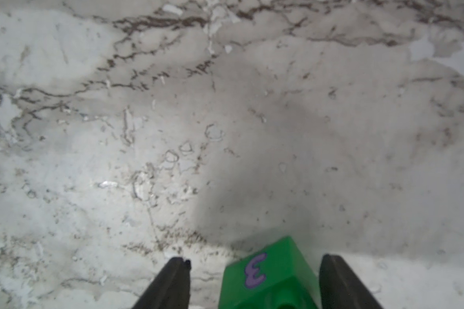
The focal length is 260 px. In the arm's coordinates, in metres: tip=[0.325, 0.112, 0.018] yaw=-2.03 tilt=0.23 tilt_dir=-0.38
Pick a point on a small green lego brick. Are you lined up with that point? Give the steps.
Small green lego brick: pixel (271, 293)
Spot straight below the gripper: (250, 274)
Offset right in the image ≈ 0.008 m
Offset up in the image ≈ 0.003 m
Image right, in the arm's axes = (cos(yaw), sin(yaw)) = (cos(-2.03), sin(-2.03)) = (-0.443, -0.896)
Image up, in the arm's axes = (-sin(yaw), cos(yaw)) = (0.896, -0.443)
Move = offset right · image right + offset up · image up = 0.008 · (-0.443, -0.896) + 0.003 · (0.896, -0.443) = (-0.001, -0.008) m
New position = tip + move = (0.325, 0.112) + (-0.001, -0.008) = (0.324, 0.104) m
Distance to move = √((-0.001)² + (-0.008)²) = 0.008 m
Lined up (within 0.02 m)? 0.008 < 0.02, so yes
